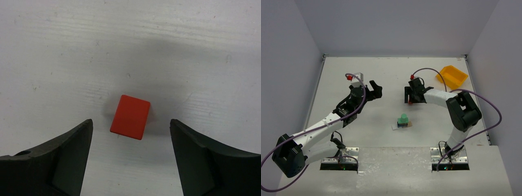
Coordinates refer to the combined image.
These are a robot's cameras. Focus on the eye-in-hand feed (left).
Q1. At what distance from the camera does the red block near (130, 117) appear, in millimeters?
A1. 147 mm

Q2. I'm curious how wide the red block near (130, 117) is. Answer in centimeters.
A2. 2.9 cm

